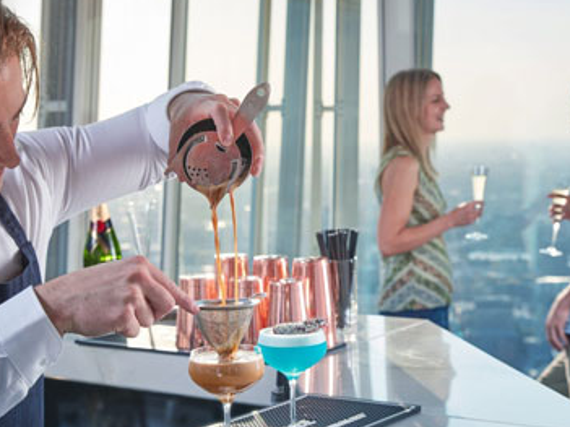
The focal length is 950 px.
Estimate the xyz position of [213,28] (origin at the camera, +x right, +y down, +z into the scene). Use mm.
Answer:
(-384, -999, 5180)

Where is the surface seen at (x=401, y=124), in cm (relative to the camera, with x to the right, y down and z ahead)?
(46, -35, 375)

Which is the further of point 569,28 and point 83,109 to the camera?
point 83,109

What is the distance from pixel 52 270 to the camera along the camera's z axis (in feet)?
16.5

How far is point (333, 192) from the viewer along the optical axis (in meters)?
4.85

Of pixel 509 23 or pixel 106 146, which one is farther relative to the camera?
pixel 509 23

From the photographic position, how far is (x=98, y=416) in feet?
9.57

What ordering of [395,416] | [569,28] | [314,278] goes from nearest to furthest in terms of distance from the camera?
1. [395,416]
2. [314,278]
3. [569,28]

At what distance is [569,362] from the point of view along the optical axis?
3608mm

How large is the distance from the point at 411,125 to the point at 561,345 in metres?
1.03

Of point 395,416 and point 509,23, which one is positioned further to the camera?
point 509,23

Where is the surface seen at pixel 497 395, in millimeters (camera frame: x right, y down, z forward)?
(475, 407, 2106)

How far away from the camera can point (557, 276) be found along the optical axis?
4.20 m

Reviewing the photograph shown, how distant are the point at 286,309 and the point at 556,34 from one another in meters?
2.35

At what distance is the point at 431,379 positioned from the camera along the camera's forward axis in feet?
7.44

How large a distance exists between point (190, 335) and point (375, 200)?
222 centimetres

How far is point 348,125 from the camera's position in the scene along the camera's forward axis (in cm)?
478

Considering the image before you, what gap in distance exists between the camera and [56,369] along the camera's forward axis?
2.89 m

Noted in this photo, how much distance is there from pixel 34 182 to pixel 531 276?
2828 millimetres

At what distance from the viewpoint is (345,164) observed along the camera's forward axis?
4803mm

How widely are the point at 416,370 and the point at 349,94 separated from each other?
2.58m

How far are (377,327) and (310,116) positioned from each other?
1980mm

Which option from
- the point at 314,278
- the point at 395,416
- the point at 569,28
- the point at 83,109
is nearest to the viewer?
the point at 395,416
